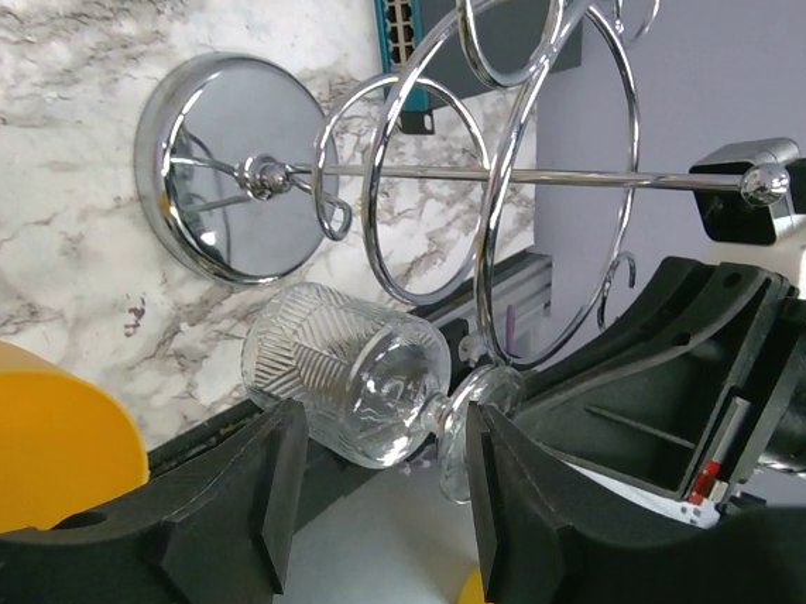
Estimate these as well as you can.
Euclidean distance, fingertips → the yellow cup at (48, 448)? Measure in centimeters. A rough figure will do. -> 11 centimeters
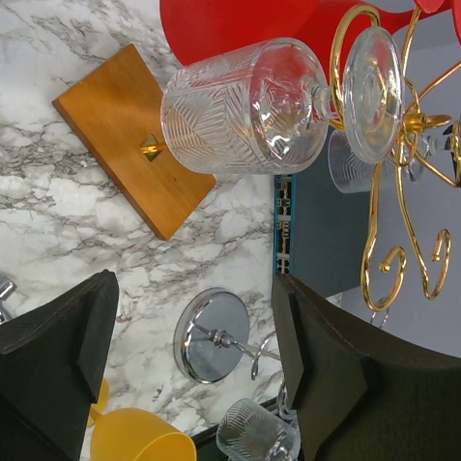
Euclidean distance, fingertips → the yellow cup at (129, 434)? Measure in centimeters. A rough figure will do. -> 26 centimeters
